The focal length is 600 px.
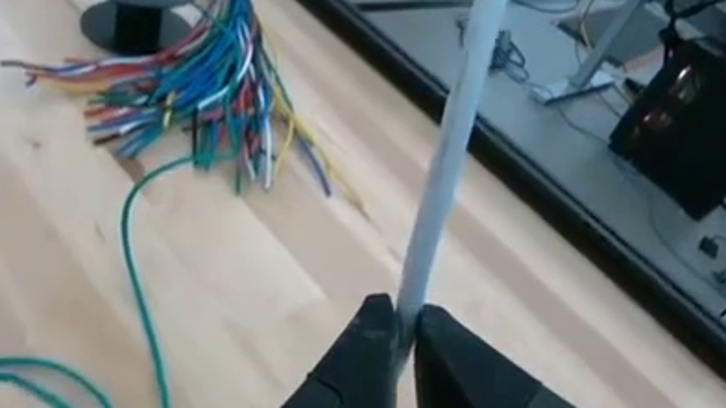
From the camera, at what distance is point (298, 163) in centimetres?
34.4

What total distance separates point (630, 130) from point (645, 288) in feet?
7.068

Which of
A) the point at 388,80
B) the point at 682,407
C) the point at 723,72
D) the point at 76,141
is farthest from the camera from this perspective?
the point at 723,72

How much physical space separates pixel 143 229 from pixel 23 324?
0.067 m

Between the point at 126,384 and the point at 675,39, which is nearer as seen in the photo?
the point at 126,384

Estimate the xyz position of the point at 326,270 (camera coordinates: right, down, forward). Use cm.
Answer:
(-1.8, 3.3, 29.3)

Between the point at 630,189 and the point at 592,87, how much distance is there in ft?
2.461

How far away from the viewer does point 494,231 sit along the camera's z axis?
0.369 metres

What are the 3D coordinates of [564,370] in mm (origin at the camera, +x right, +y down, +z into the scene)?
(103, 85, 304)

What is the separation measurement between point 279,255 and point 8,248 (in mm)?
115

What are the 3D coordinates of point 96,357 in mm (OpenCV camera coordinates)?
(-99, 57, 217)

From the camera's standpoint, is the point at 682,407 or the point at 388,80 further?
the point at 388,80

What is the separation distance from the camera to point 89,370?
212mm

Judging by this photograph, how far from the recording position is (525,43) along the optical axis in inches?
111.73

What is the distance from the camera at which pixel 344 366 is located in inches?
3.01

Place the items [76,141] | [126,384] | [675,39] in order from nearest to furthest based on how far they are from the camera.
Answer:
[126,384] < [76,141] < [675,39]

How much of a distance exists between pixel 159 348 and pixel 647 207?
216.1 cm

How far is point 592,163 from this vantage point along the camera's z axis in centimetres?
219.2

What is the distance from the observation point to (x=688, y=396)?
12.89 inches

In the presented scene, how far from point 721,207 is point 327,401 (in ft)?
8.579

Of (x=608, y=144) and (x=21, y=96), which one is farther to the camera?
(x=608, y=144)

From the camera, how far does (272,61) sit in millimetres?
405

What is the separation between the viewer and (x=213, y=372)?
23.1 cm
